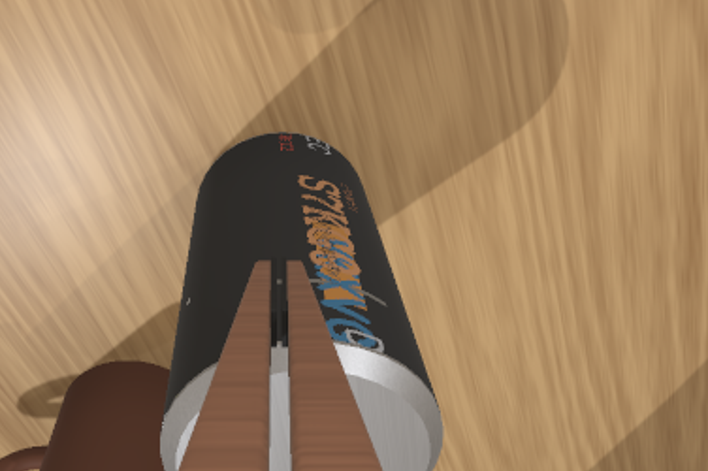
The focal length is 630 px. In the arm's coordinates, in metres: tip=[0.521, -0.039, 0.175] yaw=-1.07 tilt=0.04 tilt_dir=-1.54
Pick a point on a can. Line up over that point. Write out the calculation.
Can: at (353, 289)
Going straight down, the gripper lands at: (265, 88)
Offset right in the picture ≈ 0.018 m
Offset up in the picture ≈ -0.017 m
Picture right, in the arm's axes = (cos(yaw), sin(yaw)) = (cos(-1.07), sin(-1.07)) = (0.480, -0.877)
Picture up, in the arm's axes = (-sin(yaw), cos(yaw)) = (0.877, 0.480)
Move = offset right × picture right + offset up × picture up = 0.018 × (0.480, -0.877) + (-0.017) × (0.877, 0.480) = (-0.006, -0.024) m
New position = tip + move = (0.521, -0.039) + (-0.006, -0.024) = (0.515, -0.063) m
Length of the move = √((-0.006)² + (-0.024)²) = 0.025 m
Lined up before moving (within 0.02 m)? 0.025 ≥ 0.02, so no
